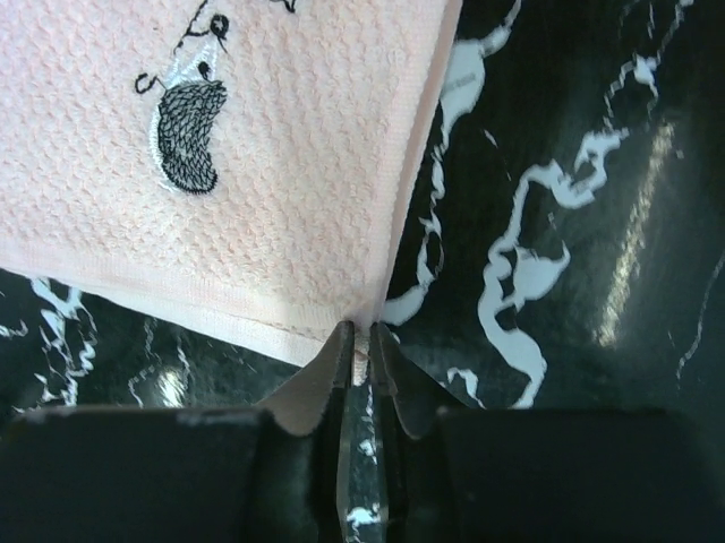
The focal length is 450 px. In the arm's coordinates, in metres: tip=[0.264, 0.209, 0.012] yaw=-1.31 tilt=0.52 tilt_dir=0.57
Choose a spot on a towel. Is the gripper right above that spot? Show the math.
Towel: at (210, 157)
Spot straight below the gripper: (361, 334)
Gap right in the image: about -0.045 m
Gap up in the image: about 0.057 m
Image right, in the arm's axes = (cos(yaw), sin(yaw)) = (cos(-1.31), sin(-1.31)) = (0.258, -0.966)
Image up, in the arm's axes = (-sin(yaw), cos(yaw)) = (0.966, 0.258)
Move = gap right * image right + gap up * image up = -0.045 * (0.258, -0.966) + 0.057 * (0.966, 0.258) = (0.043, 0.058) m
Target = tip + move = (0.264, 0.209) + (0.043, 0.058) = (0.307, 0.267) m
Distance to move = sqrt(0.043^2 + 0.058^2) = 0.072 m
Lined up (within 0.02 m)? 0.072 >= 0.02, so no
